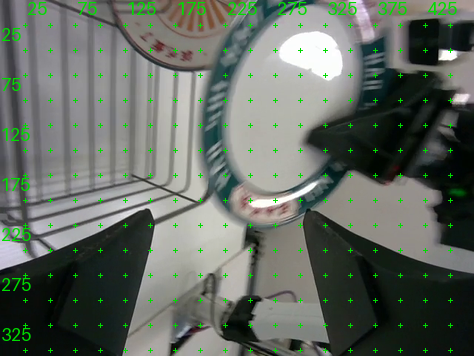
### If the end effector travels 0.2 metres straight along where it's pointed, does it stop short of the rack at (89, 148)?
no

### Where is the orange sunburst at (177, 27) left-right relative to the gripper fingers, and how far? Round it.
The sideways correction needed to align the end effector with the orange sunburst at (177, 27) is 0.06 metres to the left.

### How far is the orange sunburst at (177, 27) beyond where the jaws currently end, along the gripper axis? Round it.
Depth-wise, along the approach, the orange sunburst at (177, 27) lies in front of the fingers by 0.26 metres.

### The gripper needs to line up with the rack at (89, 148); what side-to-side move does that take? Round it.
The sideways correction needed to align the end effector with the rack at (89, 148) is 0.17 metres to the left.

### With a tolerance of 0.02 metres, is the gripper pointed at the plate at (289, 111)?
no

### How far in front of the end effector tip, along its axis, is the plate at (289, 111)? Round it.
The approach-axis offset between the TCP and the plate at (289, 111) is 0.09 metres.

